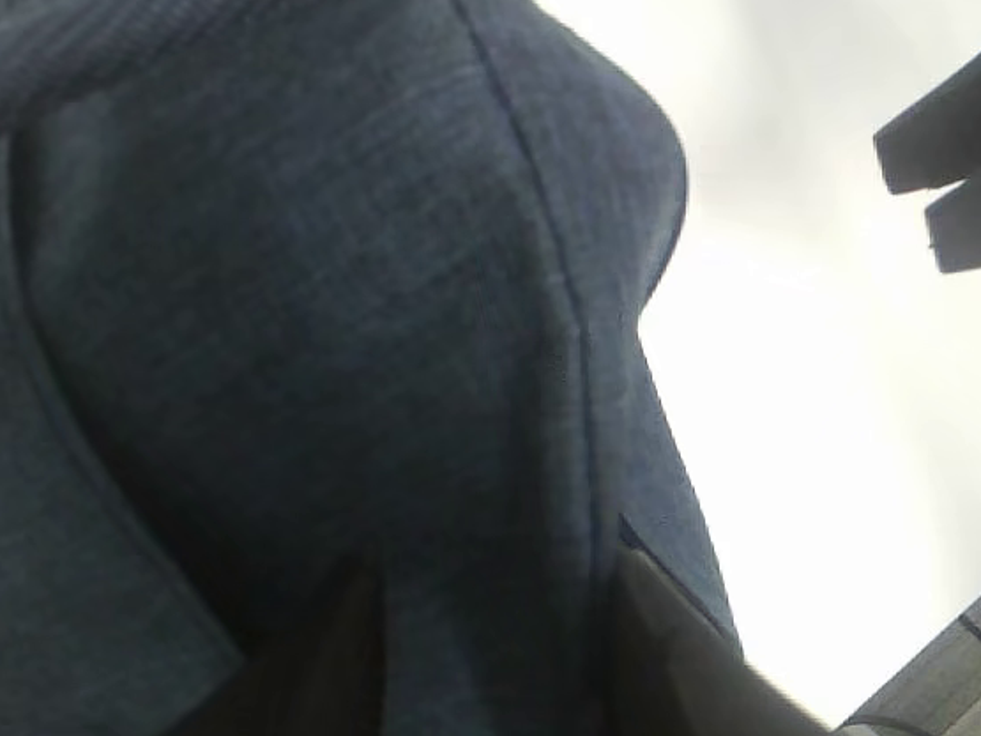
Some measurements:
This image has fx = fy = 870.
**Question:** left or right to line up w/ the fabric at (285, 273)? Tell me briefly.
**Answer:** For the fabric at (285, 273), it's left.

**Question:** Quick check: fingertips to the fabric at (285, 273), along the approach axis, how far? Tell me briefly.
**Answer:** Around 1.2cm forward.

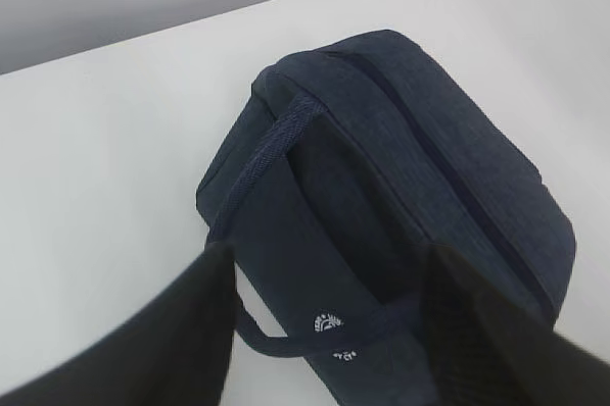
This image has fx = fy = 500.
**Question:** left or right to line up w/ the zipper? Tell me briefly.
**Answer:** For the zipper, it's right.

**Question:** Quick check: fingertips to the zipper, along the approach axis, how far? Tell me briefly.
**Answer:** Around 19.1cm forward.

